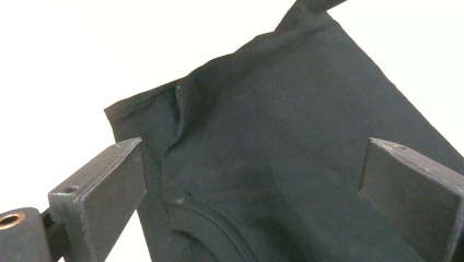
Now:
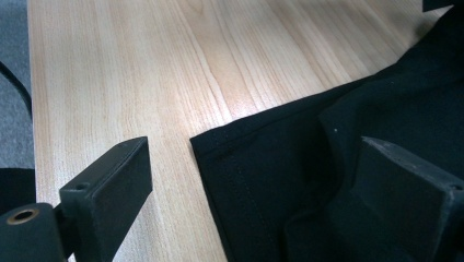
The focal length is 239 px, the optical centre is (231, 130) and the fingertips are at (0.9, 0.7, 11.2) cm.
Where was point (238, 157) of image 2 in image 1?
[135, 117]
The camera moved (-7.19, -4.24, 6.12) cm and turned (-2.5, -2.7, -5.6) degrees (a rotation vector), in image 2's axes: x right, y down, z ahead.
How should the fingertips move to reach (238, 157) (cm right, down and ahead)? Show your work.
Same point in image 1: (135, 117)
Lens distortion: small
Corrected for the turn = (135, 117) rotated by (2.5, 2.7, 5.6) degrees = (150, 98)
Shift in x = 150 - 238 = -88 px
Pixels from centre = 150 - 231 = -81 px
Depth = (focal length * move right - pixels from centre * move ahead) / shift = (239 * (-7.19) - (-81) * 6.12) / (-88) = (-1718.41 - (-495.72)) / (-88) = -1222.69 / (-88) = 13.9 cm
Right of the camera = (x - centre x) * depth / focal length = (238 - 231) * 13.9 / 239 = 0.4 cm
Down from the camera = (y - centre y) * depth / focal length = (157 - 130) * 13.9 / 239 = 1.6 cm
From the fingertips = (right, down, depth) - fingertips = (0.4, 1.6, 13.9) - (0.9, 0.7, 11.2) = (-0.5, 0.9, 2.7) cm
Between the fingers? no
